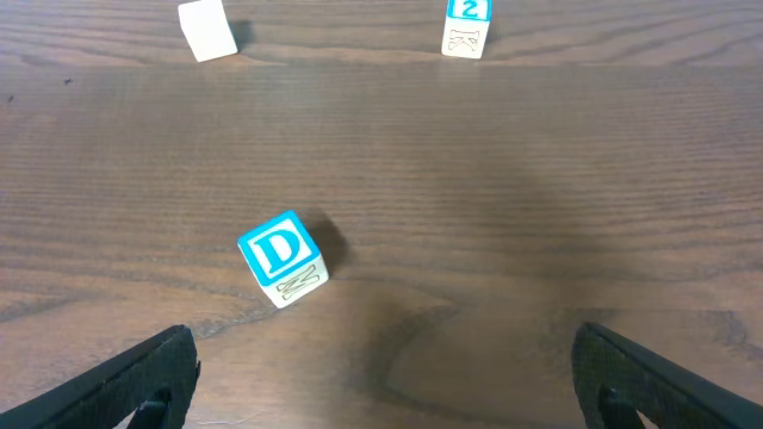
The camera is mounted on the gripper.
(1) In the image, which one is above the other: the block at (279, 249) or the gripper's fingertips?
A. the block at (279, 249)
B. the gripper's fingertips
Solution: A
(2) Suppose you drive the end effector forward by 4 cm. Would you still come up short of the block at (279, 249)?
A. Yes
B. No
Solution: A
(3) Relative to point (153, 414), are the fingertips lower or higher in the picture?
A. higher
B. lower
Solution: A
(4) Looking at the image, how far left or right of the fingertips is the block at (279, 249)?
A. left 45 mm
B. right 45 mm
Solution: A
